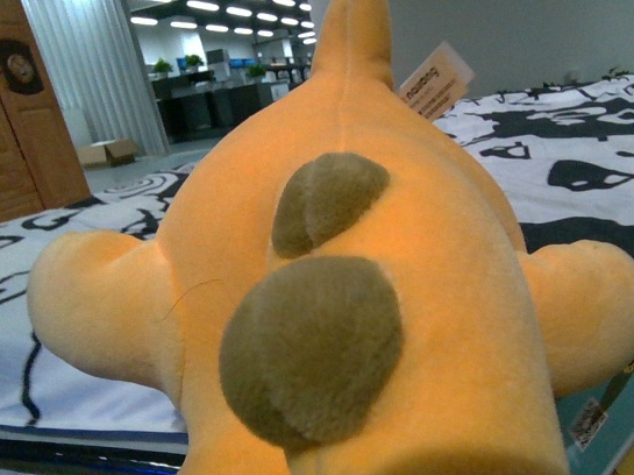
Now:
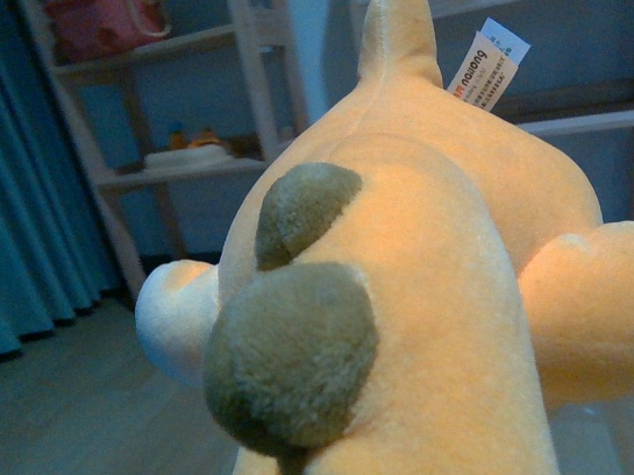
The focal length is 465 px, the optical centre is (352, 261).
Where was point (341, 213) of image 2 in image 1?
[369, 208]
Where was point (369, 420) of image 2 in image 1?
moved
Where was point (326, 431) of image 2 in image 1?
on the gripper
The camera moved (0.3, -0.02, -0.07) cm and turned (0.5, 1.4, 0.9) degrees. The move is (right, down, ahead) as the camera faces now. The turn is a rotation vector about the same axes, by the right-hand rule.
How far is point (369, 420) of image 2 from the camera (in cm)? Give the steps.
Same point in image 1: it moved, so can't triangulate
Depth by eye ≈ 5.6 cm
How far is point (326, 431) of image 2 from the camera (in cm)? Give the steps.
Same point in image 1: it moves with the camera, so can't triangulate
Depth by eye ≈ 5.4 cm
